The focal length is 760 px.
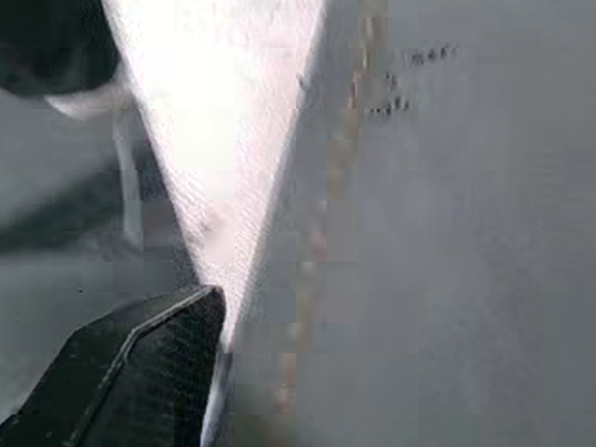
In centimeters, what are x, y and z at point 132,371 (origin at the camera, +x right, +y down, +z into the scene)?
(-1.5, 1.4, 7.5)

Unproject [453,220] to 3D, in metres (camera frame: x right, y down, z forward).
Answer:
(0.019, 0.000, 0.092)

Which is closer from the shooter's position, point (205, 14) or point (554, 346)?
point (554, 346)

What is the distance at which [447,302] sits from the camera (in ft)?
0.288

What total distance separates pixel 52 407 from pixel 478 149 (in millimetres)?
58

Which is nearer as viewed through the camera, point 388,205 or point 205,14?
point 388,205

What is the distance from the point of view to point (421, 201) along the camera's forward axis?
0.093m

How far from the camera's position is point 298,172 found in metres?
0.101

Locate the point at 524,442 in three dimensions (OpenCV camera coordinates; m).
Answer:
(0.025, 0.024, 0.081)

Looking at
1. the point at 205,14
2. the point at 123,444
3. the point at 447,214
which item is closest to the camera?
the point at 123,444

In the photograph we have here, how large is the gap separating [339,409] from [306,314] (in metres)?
0.012

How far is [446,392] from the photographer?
3.31 inches

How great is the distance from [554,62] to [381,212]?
32 mm

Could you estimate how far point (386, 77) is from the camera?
104mm

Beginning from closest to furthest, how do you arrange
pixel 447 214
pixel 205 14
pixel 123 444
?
1. pixel 123 444
2. pixel 447 214
3. pixel 205 14

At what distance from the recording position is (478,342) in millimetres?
86

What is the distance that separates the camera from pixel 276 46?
0.119 metres

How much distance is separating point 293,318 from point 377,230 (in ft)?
0.048

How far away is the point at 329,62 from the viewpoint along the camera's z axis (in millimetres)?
111

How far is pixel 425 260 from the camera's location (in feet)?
0.295

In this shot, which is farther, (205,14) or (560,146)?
(205,14)
